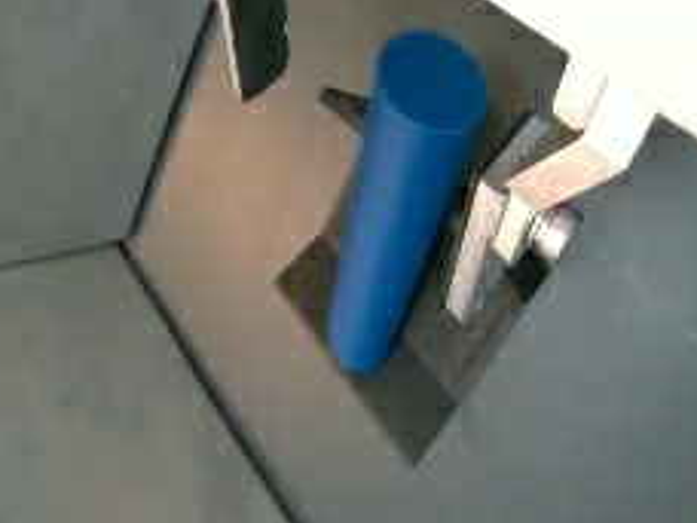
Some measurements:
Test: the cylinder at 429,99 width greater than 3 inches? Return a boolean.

false

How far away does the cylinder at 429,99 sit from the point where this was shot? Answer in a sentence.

That's 6.4 inches.

